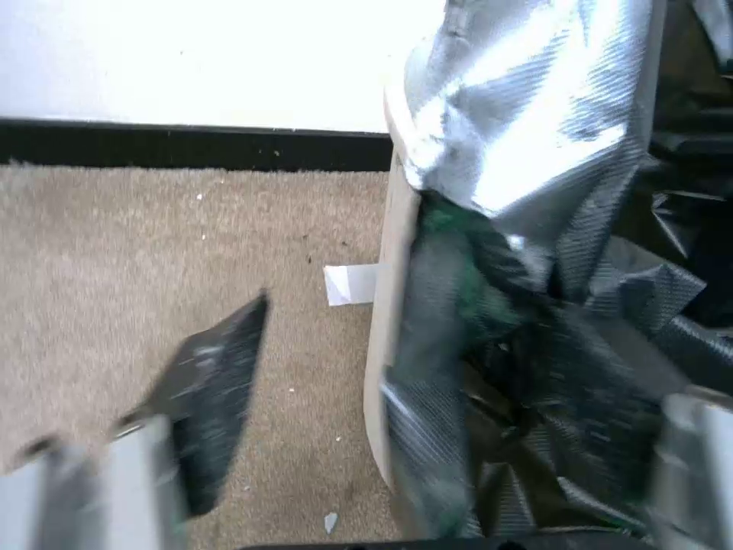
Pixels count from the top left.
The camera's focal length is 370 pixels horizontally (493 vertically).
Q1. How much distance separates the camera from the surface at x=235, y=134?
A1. 539 mm or so.

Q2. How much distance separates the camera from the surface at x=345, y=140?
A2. 580 mm or so.

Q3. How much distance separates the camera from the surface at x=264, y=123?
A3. 544 mm or so.

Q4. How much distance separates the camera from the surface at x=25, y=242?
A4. 441 mm or so.

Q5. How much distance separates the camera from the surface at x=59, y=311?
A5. 403 mm or so.

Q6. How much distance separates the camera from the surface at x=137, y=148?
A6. 520 mm or so.

